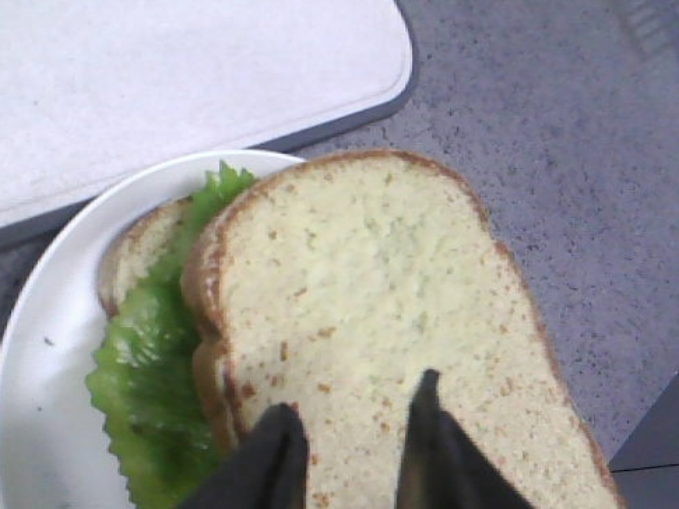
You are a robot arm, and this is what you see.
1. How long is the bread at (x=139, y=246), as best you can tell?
Approximately 3.8 cm
